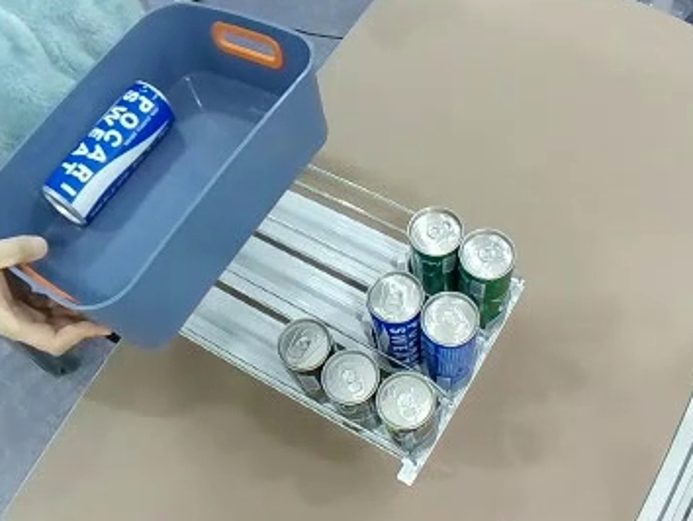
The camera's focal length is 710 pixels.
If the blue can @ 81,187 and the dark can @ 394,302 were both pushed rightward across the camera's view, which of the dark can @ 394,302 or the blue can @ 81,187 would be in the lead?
The dark can.
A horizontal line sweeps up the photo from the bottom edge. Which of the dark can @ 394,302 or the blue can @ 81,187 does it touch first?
The dark can.
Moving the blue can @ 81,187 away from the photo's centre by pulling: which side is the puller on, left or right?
Left.
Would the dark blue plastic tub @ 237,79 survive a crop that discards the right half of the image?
Yes.
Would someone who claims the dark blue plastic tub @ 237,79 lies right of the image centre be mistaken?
Yes.
